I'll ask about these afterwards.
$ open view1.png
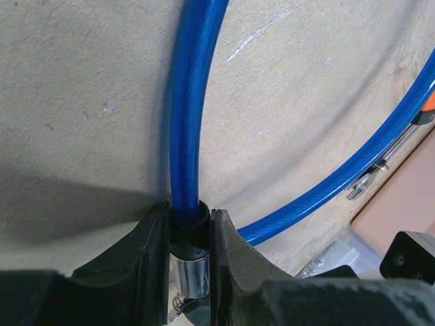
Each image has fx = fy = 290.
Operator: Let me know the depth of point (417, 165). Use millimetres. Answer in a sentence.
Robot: That's 480 mm.
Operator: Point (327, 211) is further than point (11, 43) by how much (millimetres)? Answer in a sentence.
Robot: Point (327, 211) is farther by 301 mm.
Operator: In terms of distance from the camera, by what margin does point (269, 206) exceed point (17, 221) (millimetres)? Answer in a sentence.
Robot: Point (269, 206) is farther by 141 mm.
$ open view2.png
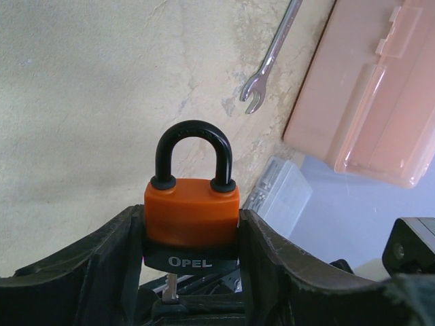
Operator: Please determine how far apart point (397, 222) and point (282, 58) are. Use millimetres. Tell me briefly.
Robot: Straight line: 307 mm.
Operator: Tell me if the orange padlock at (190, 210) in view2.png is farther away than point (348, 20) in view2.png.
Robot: no
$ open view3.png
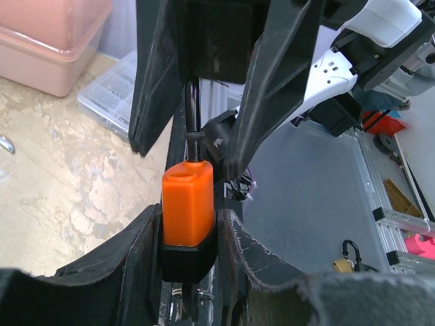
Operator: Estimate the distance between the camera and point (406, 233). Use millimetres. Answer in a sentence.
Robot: The camera is 794 mm from point (406, 233).
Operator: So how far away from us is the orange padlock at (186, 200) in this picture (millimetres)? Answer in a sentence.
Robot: That's 109 mm.
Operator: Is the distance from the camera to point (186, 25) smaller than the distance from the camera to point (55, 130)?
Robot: yes
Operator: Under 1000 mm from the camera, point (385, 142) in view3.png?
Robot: no
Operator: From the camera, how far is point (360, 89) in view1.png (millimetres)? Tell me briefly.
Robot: Estimated at 220 mm.
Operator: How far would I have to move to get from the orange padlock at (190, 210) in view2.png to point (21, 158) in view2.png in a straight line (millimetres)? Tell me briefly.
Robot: About 151 mm.
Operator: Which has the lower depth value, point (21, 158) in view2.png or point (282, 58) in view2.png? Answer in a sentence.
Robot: Pretty sure it's point (21, 158) in view2.png.
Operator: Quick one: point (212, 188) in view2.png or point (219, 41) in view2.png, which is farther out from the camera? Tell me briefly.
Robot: Looks like point (219, 41) in view2.png.
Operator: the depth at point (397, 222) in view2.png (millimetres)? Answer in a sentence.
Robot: It's roughly 187 mm from the lens.
